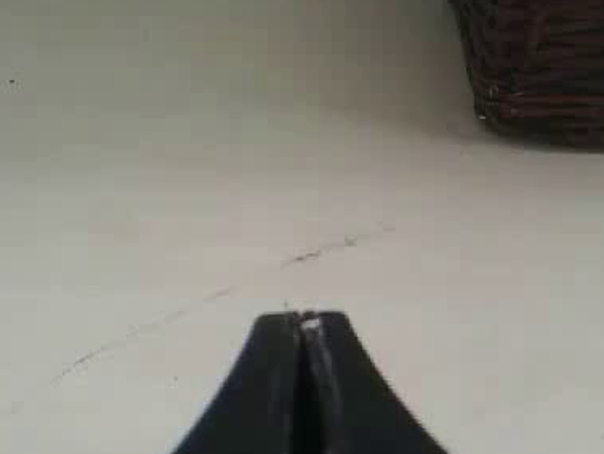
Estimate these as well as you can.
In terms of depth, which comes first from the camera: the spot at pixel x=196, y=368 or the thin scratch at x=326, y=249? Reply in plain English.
Should be the spot at pixel x=196, y=368.

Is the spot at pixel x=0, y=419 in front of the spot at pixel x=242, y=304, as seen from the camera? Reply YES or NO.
YES.

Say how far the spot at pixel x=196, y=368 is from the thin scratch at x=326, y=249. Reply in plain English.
9.4 centimeters or so.

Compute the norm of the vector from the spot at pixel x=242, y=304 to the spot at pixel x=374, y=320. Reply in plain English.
About 6.0 centimeters, straight-line.

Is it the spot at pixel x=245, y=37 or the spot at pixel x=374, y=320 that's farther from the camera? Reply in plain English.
That would be the spot at pixel x=245, y=37.

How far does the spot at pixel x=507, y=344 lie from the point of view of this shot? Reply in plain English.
Its depth is about 35.3 centimeters.

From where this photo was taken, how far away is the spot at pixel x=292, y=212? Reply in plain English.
Maybe 41.6 centimeters.

